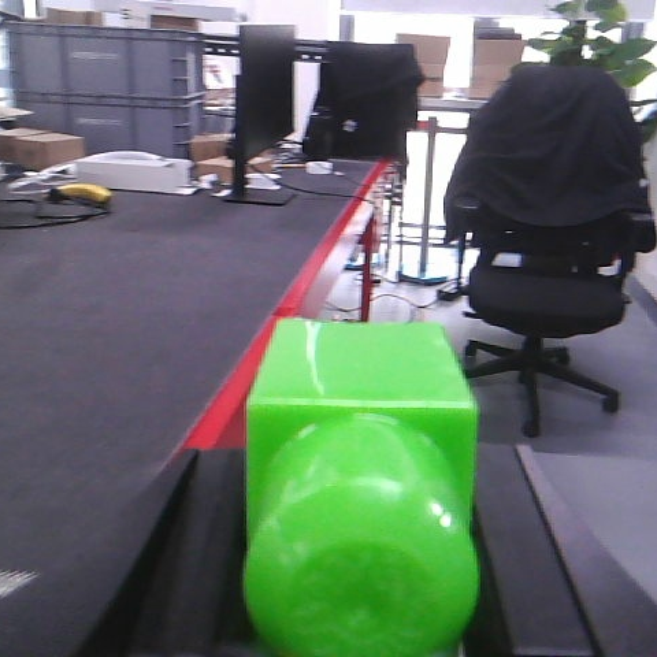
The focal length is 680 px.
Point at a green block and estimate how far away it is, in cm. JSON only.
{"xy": [362, 411], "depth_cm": 9.3}
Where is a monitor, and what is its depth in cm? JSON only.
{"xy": [263, 111], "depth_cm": 169.8}
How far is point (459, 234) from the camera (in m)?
2.290
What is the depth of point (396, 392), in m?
0.096
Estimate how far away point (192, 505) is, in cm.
10.2
